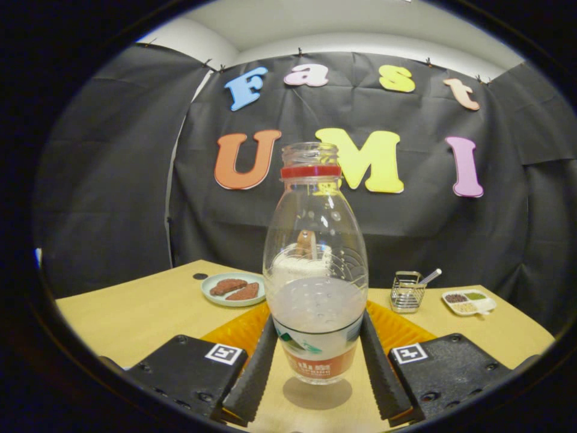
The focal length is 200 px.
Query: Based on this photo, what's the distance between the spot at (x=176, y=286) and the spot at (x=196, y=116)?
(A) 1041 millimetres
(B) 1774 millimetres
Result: (A) 1041 millimetres
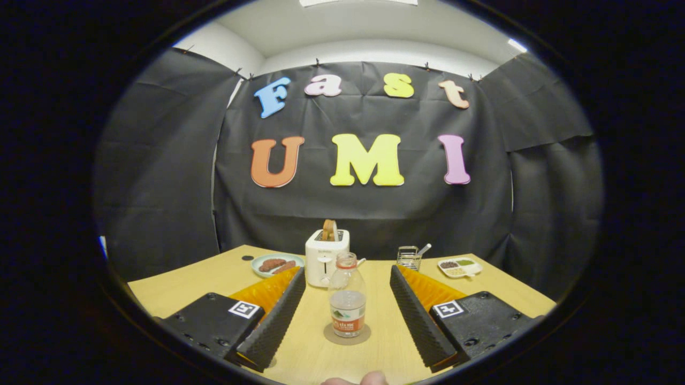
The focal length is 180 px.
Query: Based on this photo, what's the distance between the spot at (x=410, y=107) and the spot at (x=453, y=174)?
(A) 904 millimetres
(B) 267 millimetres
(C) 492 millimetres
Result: (C) 492 millimetres
